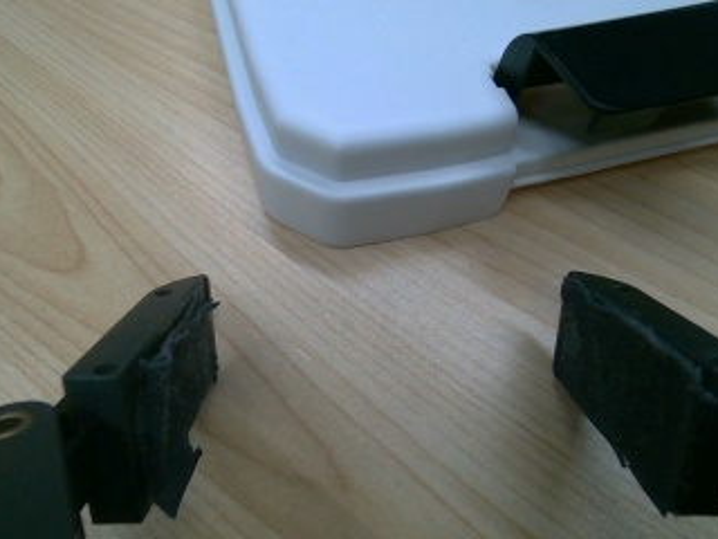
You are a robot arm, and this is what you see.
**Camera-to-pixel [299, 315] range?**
It's 0.115 m away.

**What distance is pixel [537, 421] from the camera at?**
Close to 0.107 m.

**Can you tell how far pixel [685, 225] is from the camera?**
0.134 m, roughly.

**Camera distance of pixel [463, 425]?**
About 0.106 m.

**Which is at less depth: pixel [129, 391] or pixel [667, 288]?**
Looks like pixel [129, 391].

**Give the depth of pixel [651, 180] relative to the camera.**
Around 0.142 m.

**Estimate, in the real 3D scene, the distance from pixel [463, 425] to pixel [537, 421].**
Just about 0.016 m.

